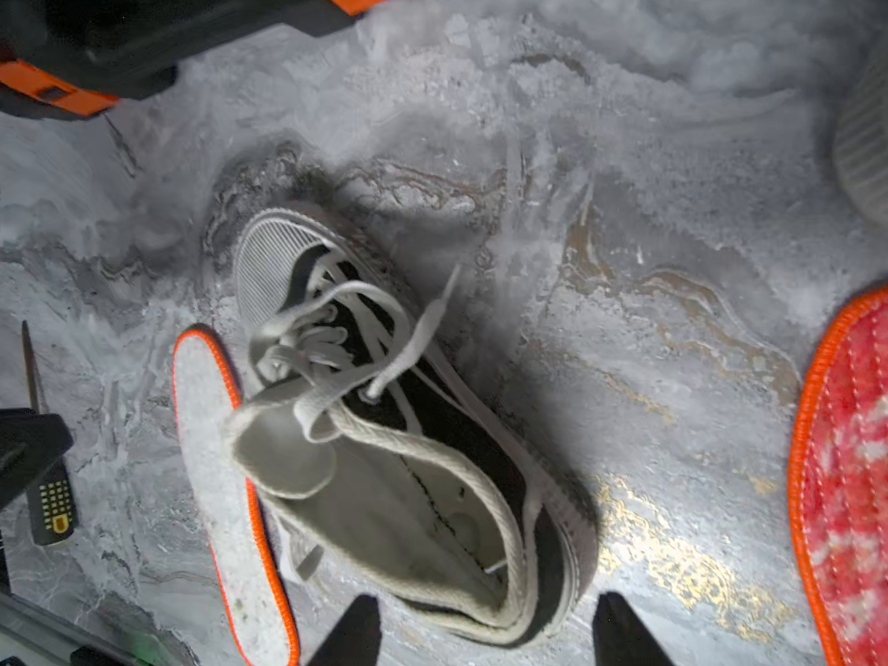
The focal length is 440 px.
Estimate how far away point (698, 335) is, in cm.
19.3
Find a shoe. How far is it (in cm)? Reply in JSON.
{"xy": [490, 568], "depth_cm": 20.7}
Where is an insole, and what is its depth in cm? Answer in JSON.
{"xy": [204, 384], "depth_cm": 31.3}
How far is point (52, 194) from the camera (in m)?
0.35
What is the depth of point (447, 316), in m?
0.24
